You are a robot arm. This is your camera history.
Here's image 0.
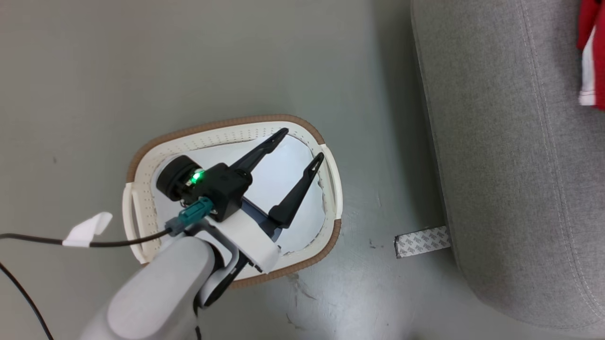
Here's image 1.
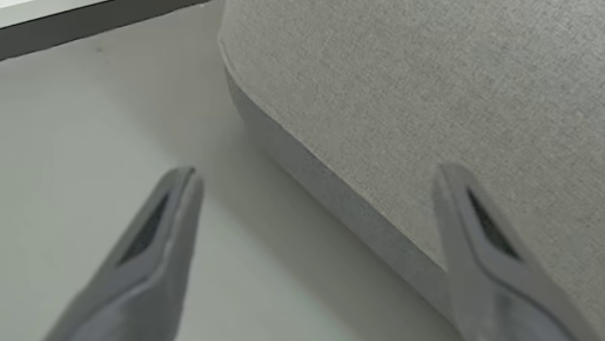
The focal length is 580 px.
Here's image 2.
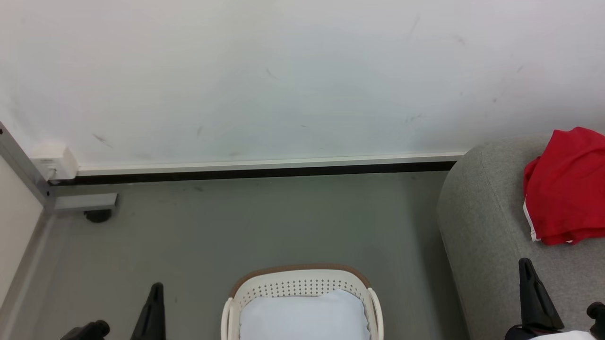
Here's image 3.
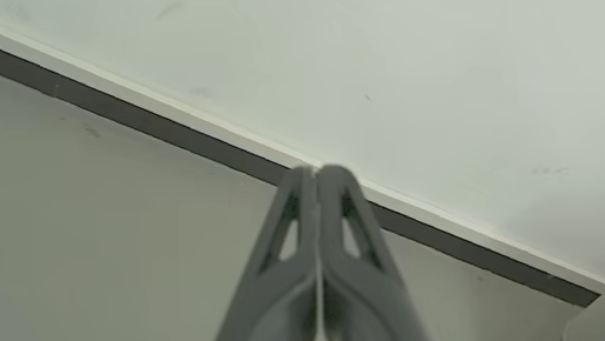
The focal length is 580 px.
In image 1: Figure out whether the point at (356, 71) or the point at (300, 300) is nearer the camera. the point at (356, 71)
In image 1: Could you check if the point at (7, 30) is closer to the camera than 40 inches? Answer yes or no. yes
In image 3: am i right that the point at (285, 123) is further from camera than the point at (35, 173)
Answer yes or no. yes
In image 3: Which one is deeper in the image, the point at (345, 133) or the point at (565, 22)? the point at (345, 133)
